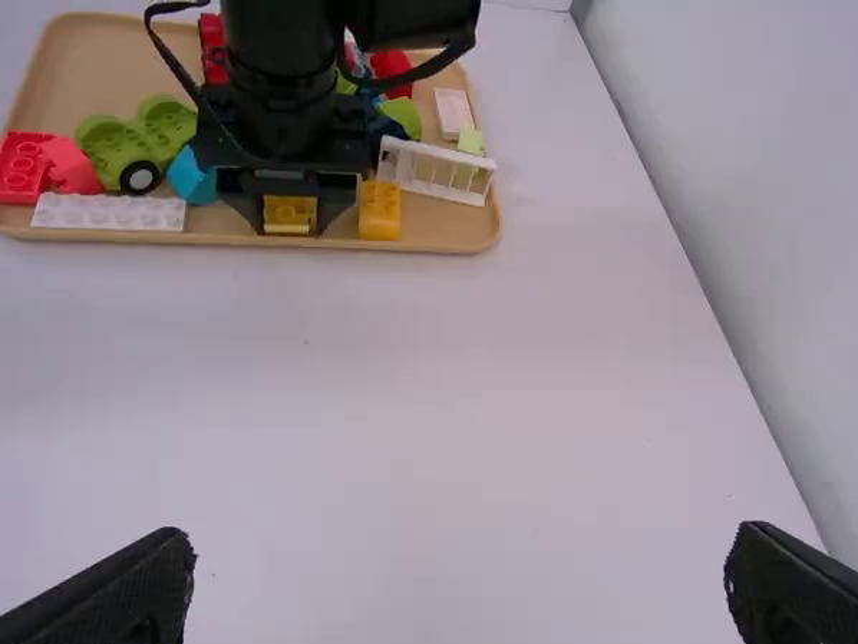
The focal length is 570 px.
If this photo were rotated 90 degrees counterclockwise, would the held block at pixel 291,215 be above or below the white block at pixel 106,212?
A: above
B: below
A
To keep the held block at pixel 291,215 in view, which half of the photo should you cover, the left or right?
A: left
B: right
B
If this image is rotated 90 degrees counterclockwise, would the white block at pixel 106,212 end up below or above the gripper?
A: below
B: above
A
